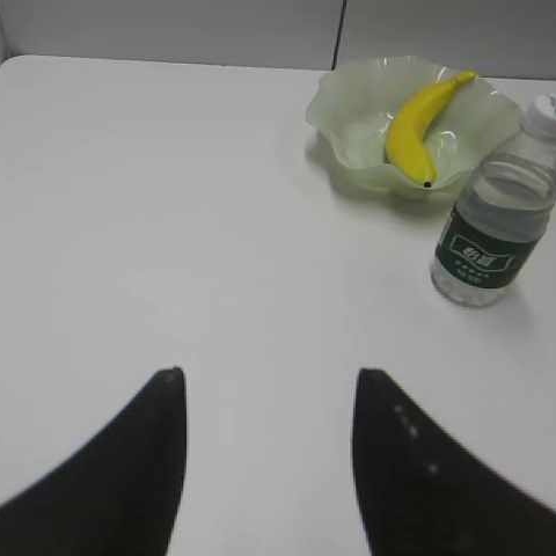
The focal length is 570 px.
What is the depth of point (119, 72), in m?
0.67
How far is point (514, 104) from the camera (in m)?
0.57
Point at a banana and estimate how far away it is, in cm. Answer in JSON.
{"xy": [409, 153], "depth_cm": 51.9}
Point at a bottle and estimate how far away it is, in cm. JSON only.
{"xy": [499, 219], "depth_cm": 39.2}
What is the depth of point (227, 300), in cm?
45.0
